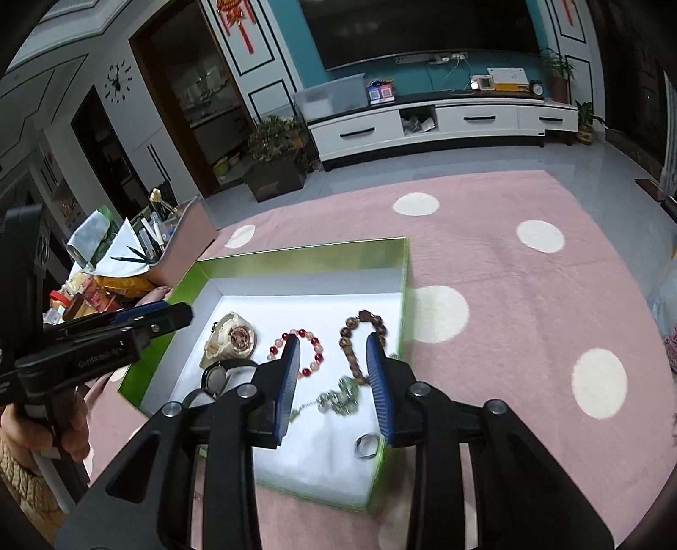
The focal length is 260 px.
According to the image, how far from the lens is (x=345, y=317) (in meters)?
0.27

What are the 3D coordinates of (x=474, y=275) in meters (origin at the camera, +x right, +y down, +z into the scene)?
(0.150, 0.001, 0.252)

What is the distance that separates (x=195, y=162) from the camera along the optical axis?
2223 mm

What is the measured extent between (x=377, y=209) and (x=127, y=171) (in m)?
4.29

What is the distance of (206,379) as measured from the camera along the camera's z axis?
224 millimetres

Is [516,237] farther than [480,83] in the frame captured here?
No

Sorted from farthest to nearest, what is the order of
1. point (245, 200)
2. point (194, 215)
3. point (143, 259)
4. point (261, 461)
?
1. point (245, 200)
2. point (194, 215)
3. point (143, 259)
4. point (261, 461)

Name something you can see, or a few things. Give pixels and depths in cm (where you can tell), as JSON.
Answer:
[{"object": "green pendant chain", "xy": [343, 396]}, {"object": "ring", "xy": [366, 446]}, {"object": "cream watch", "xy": [231, 339], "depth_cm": 24.8}, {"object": "white floor", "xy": [345, 185], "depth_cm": 152.6}, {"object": "brown bead bracelet", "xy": [347, 344]}]

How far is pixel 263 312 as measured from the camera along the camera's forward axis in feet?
1.02

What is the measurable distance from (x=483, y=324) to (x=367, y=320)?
0.11 meters

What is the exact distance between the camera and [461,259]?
0.898ft

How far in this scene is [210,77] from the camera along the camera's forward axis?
8.874 ft

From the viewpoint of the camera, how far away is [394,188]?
1.398 ft

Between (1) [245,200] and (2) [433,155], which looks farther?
(1) [245,200]

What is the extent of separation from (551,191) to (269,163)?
168.7 centimetres

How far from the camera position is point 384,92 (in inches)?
53.75

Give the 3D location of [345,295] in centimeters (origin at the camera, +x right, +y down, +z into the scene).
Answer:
(1.2, 2.3, 28.6)

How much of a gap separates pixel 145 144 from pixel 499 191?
9.955 ft
